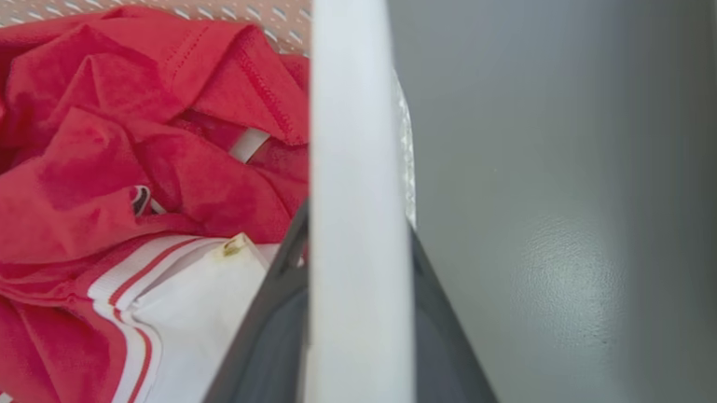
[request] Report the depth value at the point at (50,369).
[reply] Roughly 15.0 cm.
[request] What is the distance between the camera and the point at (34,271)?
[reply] Around 14.2 cm.
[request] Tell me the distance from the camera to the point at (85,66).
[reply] Maybe 15.3 cm.
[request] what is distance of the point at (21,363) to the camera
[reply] The depth is 15.4 cm.
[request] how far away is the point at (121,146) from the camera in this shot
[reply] 15.2 cm.
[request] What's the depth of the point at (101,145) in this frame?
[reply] It's roughly 14.8 cm from the lens.
